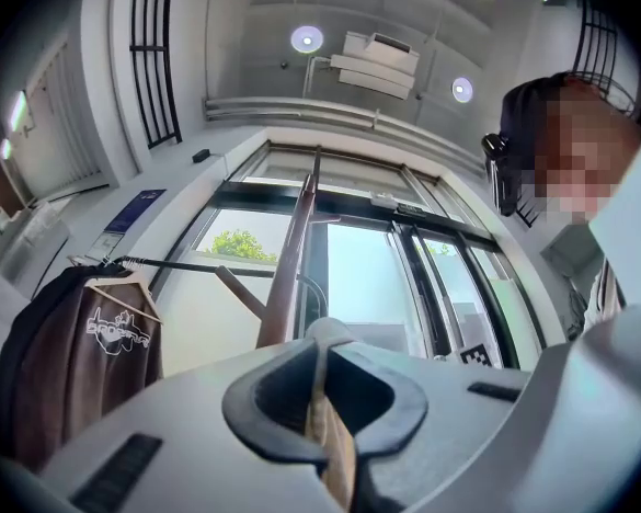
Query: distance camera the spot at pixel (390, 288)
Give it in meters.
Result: 1.09 m.
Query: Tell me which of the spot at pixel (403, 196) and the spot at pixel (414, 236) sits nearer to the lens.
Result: The spot at pixel (414, 236).
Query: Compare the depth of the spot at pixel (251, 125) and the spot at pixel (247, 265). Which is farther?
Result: The spot at pixel (251, 125).
